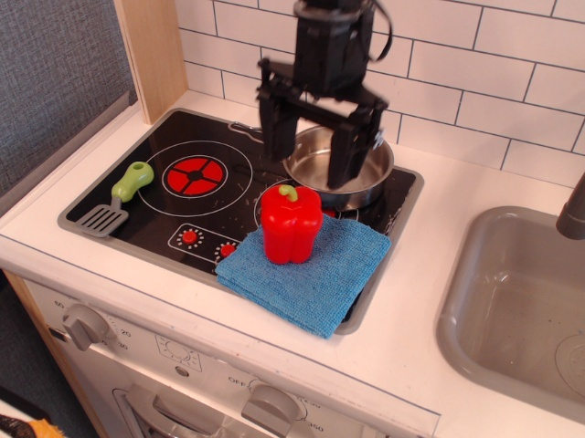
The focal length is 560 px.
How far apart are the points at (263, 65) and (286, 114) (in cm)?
3.8
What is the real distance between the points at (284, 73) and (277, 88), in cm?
1.5
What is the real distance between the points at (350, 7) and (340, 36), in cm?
1.7
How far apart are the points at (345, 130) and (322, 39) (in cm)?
5.7
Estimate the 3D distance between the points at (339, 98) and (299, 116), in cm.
4.2
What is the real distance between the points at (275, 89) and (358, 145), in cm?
7.3
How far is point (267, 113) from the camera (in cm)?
38.5
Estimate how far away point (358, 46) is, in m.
0.356
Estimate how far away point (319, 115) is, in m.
0.368
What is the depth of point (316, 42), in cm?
33.8
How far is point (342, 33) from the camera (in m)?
0.335
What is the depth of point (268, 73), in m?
0.387
